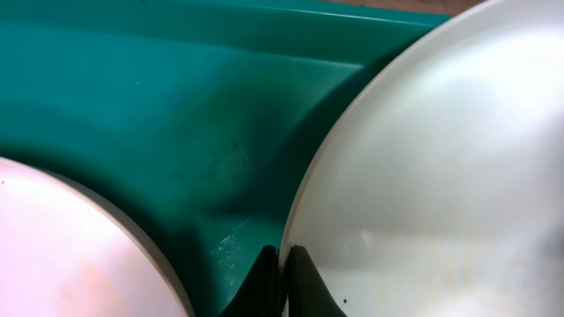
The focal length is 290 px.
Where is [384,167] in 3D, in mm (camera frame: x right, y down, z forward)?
(36, 3, 102)

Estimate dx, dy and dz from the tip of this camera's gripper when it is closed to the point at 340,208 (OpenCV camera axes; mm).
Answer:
(22, -16, 8)

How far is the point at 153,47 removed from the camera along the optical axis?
4.45 inches

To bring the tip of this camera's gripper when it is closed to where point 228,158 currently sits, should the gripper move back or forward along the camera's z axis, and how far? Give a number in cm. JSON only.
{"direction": "forward", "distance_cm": 2.2}

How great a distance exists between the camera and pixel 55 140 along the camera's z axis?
0.389ft

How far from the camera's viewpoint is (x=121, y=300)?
0.394 feet

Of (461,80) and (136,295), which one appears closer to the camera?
(461,80)

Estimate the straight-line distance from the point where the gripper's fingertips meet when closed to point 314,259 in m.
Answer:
0.016

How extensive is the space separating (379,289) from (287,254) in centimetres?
4.2

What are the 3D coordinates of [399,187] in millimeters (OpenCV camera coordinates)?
(42, 10, 104)

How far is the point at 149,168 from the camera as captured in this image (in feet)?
0.390

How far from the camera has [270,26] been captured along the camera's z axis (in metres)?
0.107

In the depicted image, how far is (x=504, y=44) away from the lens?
0.095 metres

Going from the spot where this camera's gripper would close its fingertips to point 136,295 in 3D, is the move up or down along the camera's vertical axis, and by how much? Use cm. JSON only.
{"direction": "down", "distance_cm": 2.3}

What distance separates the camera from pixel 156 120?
117 millimetres

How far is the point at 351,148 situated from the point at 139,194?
88mm

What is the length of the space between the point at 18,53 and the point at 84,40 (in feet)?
0.090

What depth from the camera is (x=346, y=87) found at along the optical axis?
11.1cm

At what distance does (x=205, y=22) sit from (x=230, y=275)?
10.3 centimetres

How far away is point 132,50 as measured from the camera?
0.114 metres

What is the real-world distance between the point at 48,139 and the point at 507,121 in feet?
0.590

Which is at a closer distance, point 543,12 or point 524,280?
point 543,12

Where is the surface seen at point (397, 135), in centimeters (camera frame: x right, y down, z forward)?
(4.0, -0.9, 10.0)

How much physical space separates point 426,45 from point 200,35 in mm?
82
